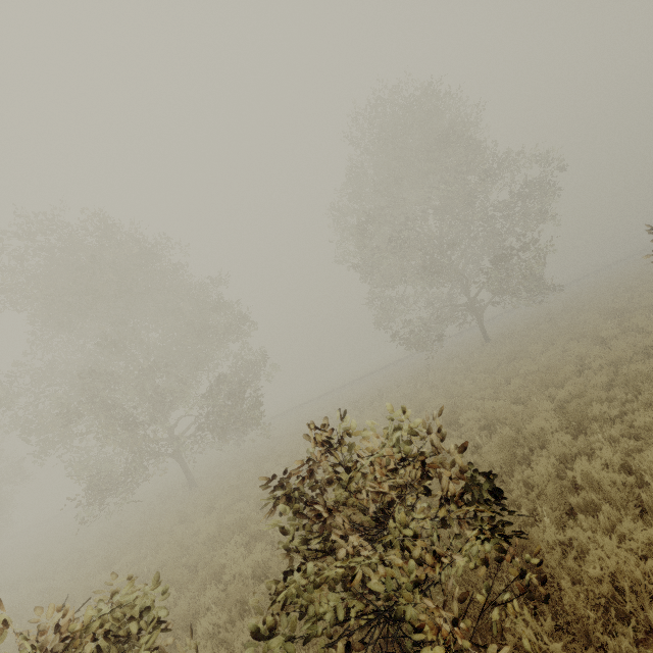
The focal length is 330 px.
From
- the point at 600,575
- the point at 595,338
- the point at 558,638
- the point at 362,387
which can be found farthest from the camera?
the point at 362,387

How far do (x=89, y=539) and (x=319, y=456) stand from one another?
2291cm

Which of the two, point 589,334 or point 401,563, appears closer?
point 401,563

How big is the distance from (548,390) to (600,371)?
1.40 m

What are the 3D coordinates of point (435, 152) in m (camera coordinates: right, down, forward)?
(6.34, -10.15, 19.05)

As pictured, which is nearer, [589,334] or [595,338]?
[595,338]

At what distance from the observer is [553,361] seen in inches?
509

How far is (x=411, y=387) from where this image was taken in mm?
20891

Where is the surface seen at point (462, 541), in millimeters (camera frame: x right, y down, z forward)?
(2314, 3649, 5547)

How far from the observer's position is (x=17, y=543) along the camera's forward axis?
28.7 m

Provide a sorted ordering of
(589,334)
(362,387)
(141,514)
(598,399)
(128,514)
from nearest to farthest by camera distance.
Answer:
(598,399) < (589,334) < (141,514) < (128,514) < (362,387)

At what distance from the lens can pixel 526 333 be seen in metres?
19.8

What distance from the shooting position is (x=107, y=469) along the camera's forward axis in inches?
667

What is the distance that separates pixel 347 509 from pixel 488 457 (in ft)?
16.2

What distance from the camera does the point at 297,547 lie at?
350 cm

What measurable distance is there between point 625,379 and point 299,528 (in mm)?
9150

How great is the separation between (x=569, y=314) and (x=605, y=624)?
70.9ft

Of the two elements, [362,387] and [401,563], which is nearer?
[401,563]

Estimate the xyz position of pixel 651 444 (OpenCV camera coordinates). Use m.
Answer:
(5.71, 2.07, 5.74)

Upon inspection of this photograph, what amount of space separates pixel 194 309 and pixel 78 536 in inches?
614

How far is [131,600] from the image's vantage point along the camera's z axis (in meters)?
2.96

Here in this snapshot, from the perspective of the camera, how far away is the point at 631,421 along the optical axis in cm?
679

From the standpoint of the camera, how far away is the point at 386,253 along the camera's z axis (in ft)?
62.9
